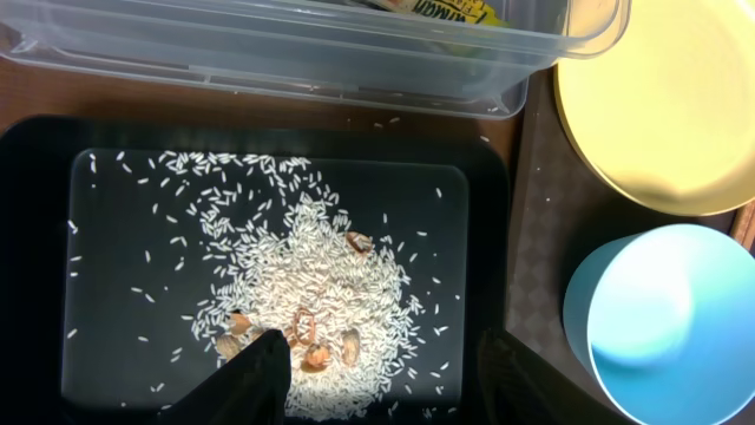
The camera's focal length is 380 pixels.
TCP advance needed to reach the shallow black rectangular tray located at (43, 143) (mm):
130
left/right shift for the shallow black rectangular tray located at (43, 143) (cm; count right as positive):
-18.3
